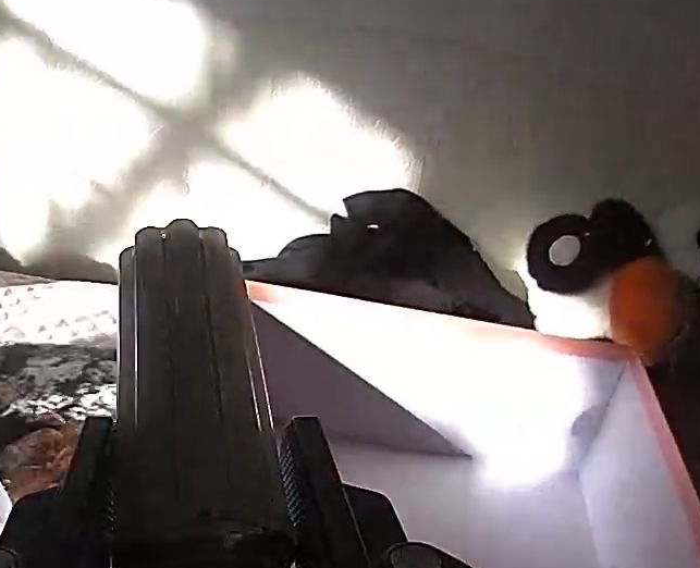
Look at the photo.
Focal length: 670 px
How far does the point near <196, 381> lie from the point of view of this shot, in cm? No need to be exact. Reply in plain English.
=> I'd estimate 11 cm.
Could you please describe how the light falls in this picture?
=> The lighting is very uneven, with overexposed bright patches next to deep shadows.
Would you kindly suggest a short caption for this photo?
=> Ribbed object by an open box
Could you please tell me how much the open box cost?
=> Sorry, the photo can't show its price.
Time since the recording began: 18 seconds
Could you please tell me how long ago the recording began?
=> 18 seconds ago
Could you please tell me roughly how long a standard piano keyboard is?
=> A standard 88-key piano keyboard is roughly 1.2 metres long.
